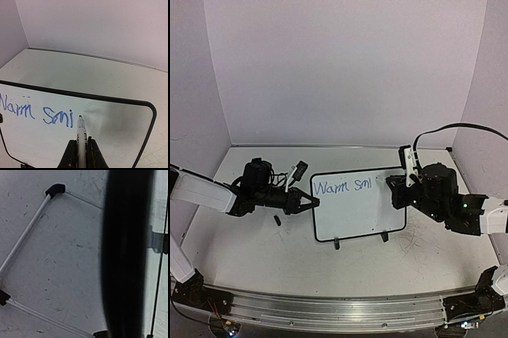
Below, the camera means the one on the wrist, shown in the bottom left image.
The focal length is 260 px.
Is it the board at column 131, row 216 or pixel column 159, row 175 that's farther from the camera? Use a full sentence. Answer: Between the board at column 131, row 216 and pixel column 159, row 175, the greater distance from the camera belongs to pixel column 159, row 175.
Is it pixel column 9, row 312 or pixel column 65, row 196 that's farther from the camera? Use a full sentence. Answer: Between pixel column 9, row 312 and pixel column 65, row 196, the greater distance from the camera belongs to pixel column 65, row 196.
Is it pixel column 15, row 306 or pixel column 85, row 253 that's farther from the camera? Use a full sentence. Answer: Between pixel column 15, row 306 and pixel column 85, row 253, the greater distance from the camera belongs to pixel column 85, row 253.
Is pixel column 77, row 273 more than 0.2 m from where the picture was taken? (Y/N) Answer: Y
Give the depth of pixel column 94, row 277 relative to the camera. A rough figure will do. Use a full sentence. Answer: The camera is separated from pixel column 94, row 277 by 0.27 m.
